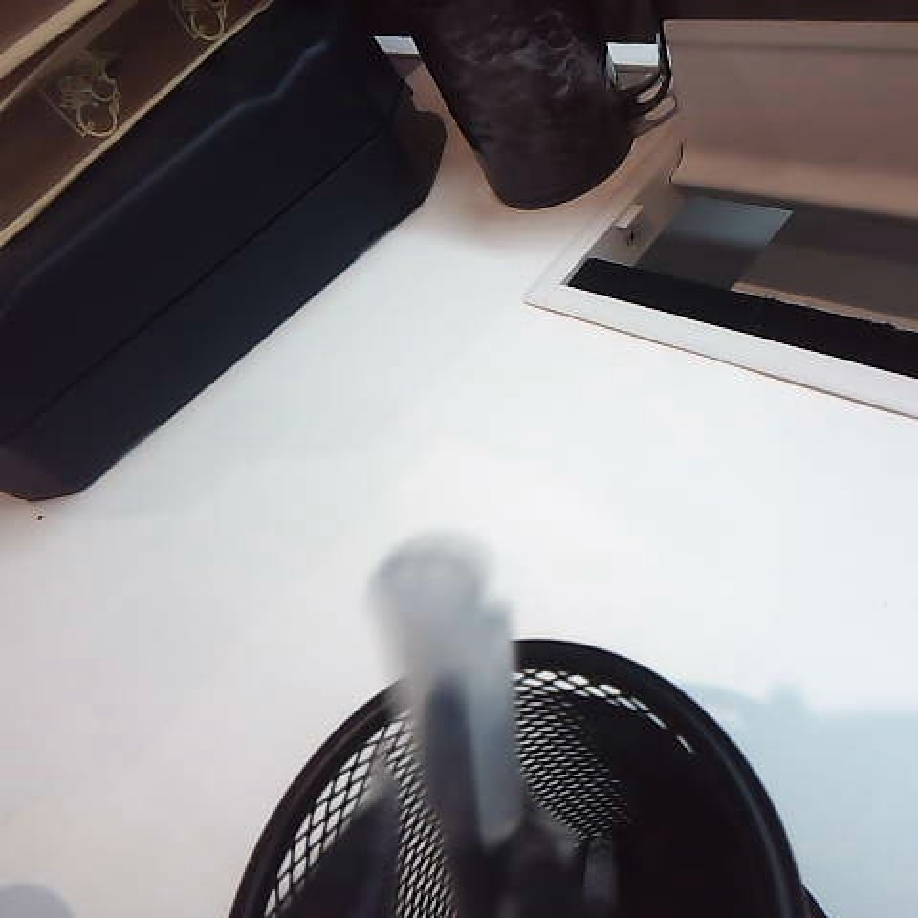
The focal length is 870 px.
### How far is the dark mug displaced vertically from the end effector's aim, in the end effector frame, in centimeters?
Up by 3.0 centimetres.

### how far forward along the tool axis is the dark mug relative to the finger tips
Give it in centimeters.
33.1 centimetres.

